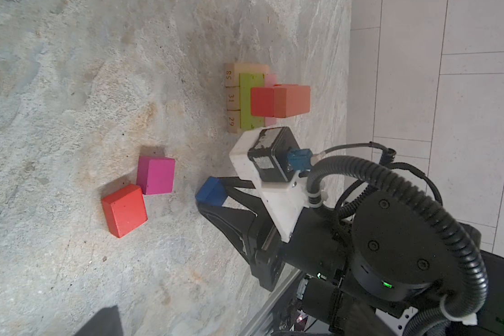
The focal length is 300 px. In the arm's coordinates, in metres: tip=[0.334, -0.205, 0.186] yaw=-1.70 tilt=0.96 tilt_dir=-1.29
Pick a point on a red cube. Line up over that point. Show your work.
Red cube: pixel (124, 204)
Where the gripper would land: (14, 209)
Gap right in the image ≈ 0.070 m
Gap up in the image ≈ -0.012 m
Image right, in the arm's axes = (cos(yaw), sin(yaw)) = (cos(-1.70), sin(-1.70)) = (-0.129, -0.992)
Image up, in the arm's axes = (-sin(yaw), cos(yaw)) = (0.992, -0.129)
Move = gap right × image right + gap up × image up = 0.070 × (-0.129, -0.992) + (-0.012) × (0.992, -0.129) = (-0.021, -0.068) m
New position = tip + move = (0.334, -0.205) + (-0.021, -0.068) = (0.313, -0.273) m
Length of the move = √((-0.021)² + (-0.068)²) = 0.071 m
Lined up to begin with (within 0.02 m)? 0.071 ≥ 0.02, so no
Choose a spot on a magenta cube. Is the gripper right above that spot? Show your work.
Magenta cube: pixel (154, 168)
Where the gripper would land: (14, 209)
Gap right in the image ≈ 0.100 m
Gap up in the image ≈ 0.011 m
Image right, in the arm's axes = (cos(yaw), sin(yaw)) = (cos(-1.70), sin(-1.70)) = (-0.129, -0.992)
Image up, in the arm's axes = (-sin(yaw), cos(yaw)) = (0.992, -0.129)
Move = gap right × image right + gap up × image up = 0.100 × (-0.129, -0.992) + 0.011 × (0.992, -0.129) = (-0.002, -0.101) m
New position = tip + move = (0.334, -0.205) + (-0.002, -0.101) = (0.332, -0.306) m
Length of the move = √((-0.002)² + (-0.101)²) = 0.101 m
Lined up (within 0.02 m)? 0.101 ≥ 0.02, so no
